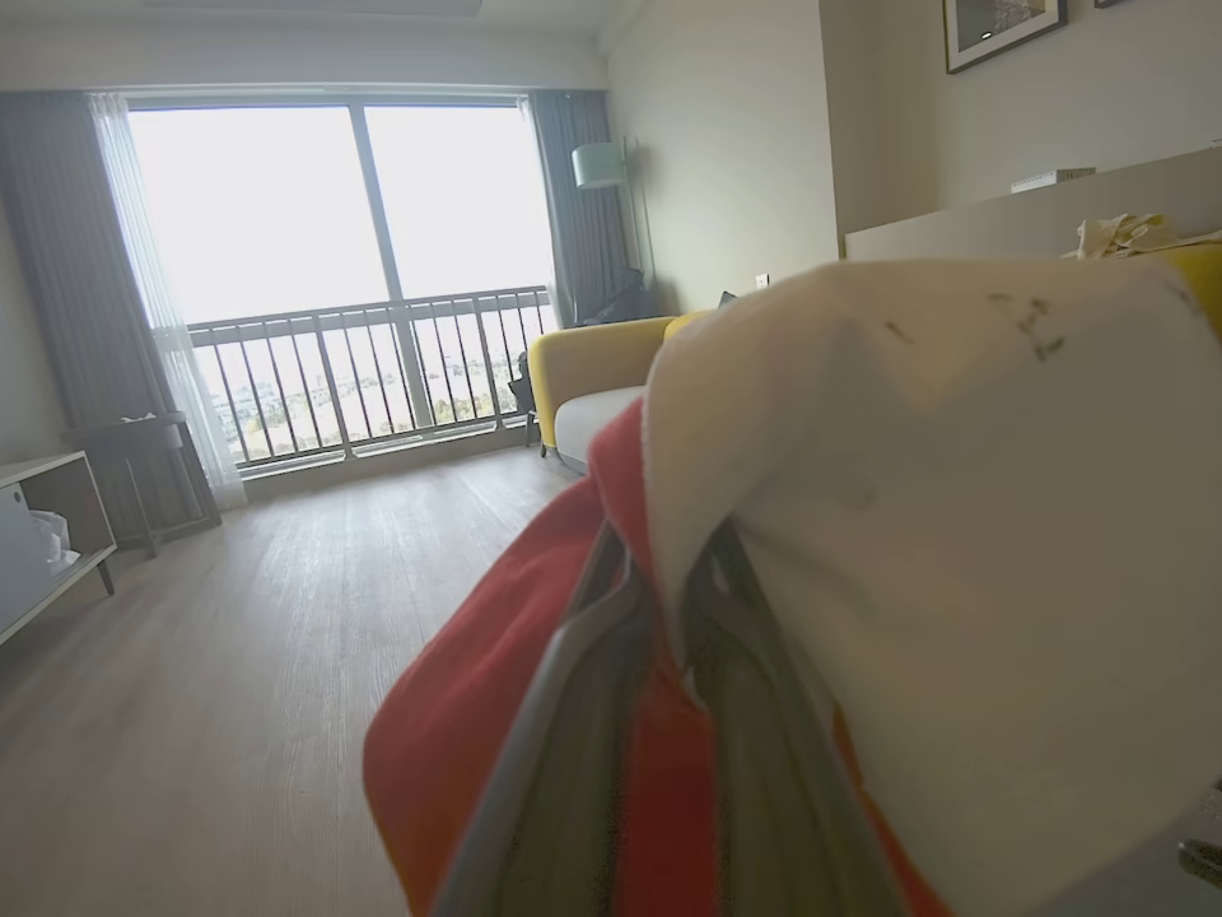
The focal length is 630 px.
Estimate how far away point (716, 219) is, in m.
2.516
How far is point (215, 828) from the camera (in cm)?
86.9
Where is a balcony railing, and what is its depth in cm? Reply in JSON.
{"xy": [336, 380], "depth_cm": 300.3}
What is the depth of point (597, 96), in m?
3.051
